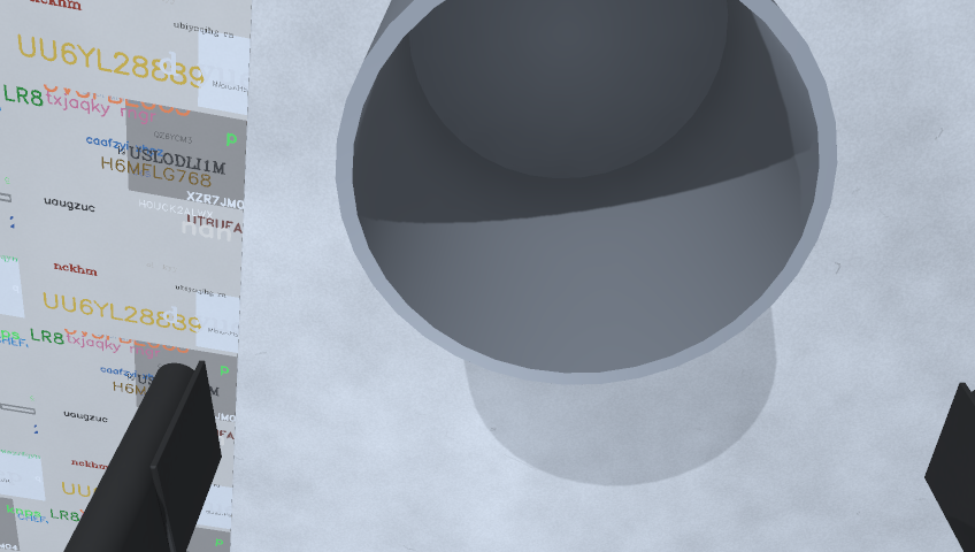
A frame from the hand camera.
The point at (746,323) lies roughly 8.3 cm from the fingertips.
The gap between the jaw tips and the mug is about 16.1 cm.
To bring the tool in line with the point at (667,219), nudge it right.
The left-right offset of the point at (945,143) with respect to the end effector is 11.2 cm to the right.
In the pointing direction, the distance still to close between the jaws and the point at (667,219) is 11.6 cm.
